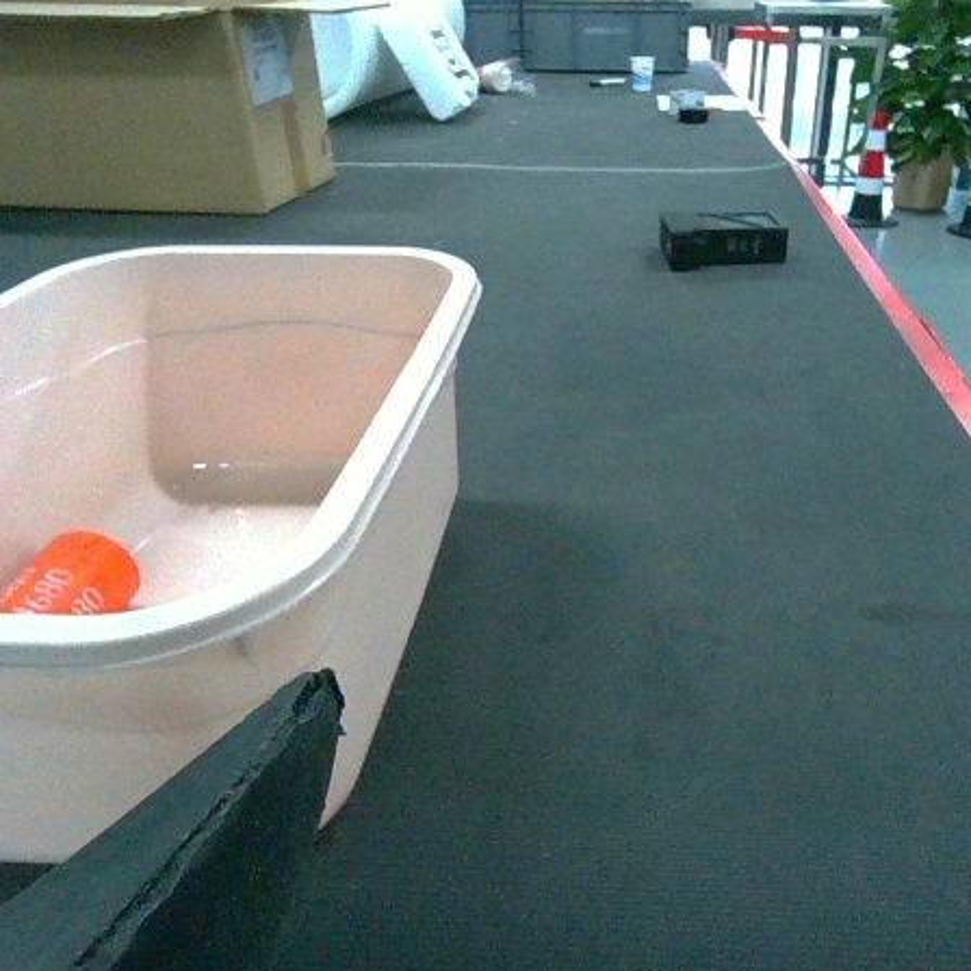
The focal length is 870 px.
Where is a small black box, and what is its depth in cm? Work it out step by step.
Location: (722, 239)
Opposite edges: (659, 242), (787, 239)
Size in pixels = √((787 − 659)² + (242 − 239)²) = 128 px
True size ≈ 14.8 cm
Depth = focal length × true size ÷ size in pixels = 870 × 14.8 ÷ 128 = 100.6 cm
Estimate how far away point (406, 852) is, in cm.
33.4
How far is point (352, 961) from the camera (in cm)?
29.9
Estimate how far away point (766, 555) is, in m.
0.504
